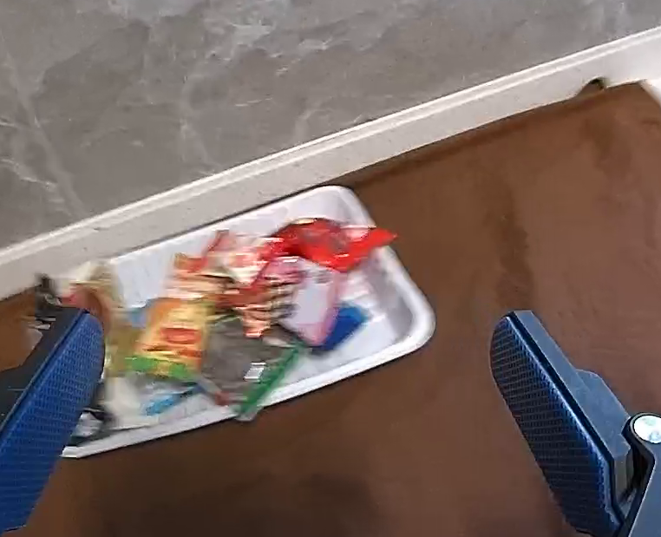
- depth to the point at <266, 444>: 34.4 cm
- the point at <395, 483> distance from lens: 31.1 cm
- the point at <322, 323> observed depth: 35.6 cm
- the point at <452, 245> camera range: 44.8 cm
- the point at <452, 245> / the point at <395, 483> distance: 21.2 cm
